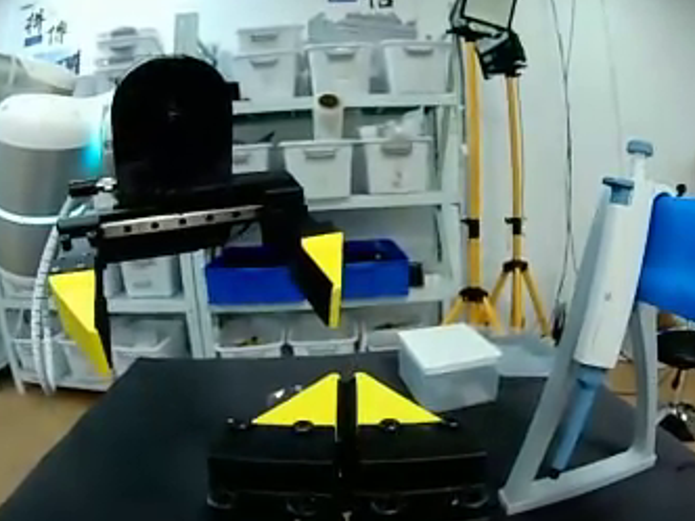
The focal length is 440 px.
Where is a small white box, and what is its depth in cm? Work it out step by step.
Location: (398, 160)
Edges: (365, 166), (430, 166)
Size in the image = 430 - 365 = 65 px
True size ≈ 27.3 cm
Depth = focal length * true size / size in the image = 440 * 27.3 / 65 = 184.8 cm
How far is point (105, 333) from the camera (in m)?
0.139
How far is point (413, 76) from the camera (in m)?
1.790
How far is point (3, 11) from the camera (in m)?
2.073
